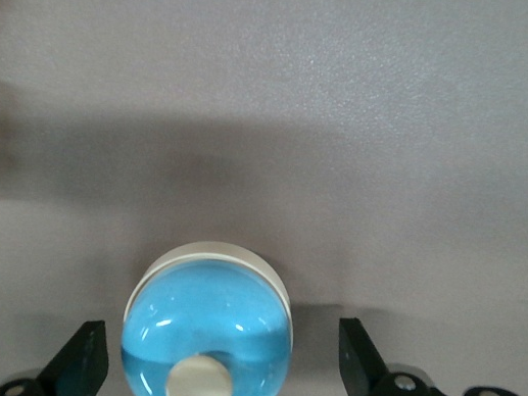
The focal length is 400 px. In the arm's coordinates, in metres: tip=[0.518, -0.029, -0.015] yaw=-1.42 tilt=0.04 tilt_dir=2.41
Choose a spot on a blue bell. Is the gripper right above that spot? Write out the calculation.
Blue bell: at (207, 331)
Going straight down, the gripper lands at: (222, 327)
Gap right in the picture ≈ 0.000 m
Gap up in the picture ≈ 0.021 m
Picture right, in the arm's axes = (cos(yaw), sin(yaw)) = (cos(-1.42), sin(-1.42)) = (0.150, -0.989)
Picture up, in the arm's axes = (-sin(yaw), cos(yaw)) = (0.989, 0.150)
Move = gap right × picture right + gap up × picture up = 0.000 × (0.150, -0.989) + 0.021 × (0.989, 0.150) = (0.021, 0.003) m
Goal = tip + move = (0.518, -0.029) + (0.021, 0.003) = (0.539, -0.026) m
Distance to move = √(0.021² + 0.003²) = 0.021 m
Lined up (within 0.02 m)? 0.021 ≥ 0.02, so no
